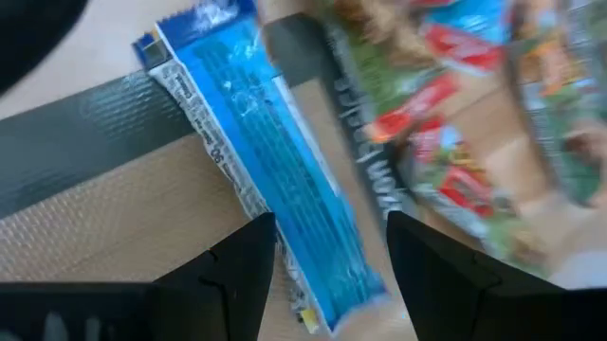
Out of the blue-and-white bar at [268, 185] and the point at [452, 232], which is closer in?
the blue-and-white bar at [268, 185]
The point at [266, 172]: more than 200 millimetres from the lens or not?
nope
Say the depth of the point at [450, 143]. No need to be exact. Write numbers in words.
one hundred forty millimetres
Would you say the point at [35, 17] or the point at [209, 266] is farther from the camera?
the point at [35, 17]
